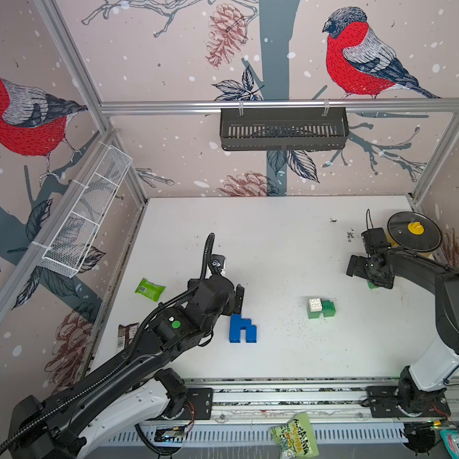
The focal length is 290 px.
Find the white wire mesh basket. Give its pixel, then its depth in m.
(64, 256), 0.729 m
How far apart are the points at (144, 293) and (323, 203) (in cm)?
79.3
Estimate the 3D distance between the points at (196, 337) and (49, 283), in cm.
49.6
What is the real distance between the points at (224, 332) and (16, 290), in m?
0.514
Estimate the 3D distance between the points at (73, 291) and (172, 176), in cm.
56.2
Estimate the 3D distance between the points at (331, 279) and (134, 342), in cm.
67.1
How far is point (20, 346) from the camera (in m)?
0.667
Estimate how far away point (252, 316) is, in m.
0.904
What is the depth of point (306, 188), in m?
1.243
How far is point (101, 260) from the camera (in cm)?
99.4
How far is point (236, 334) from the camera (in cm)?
84.4
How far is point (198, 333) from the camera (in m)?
0.548
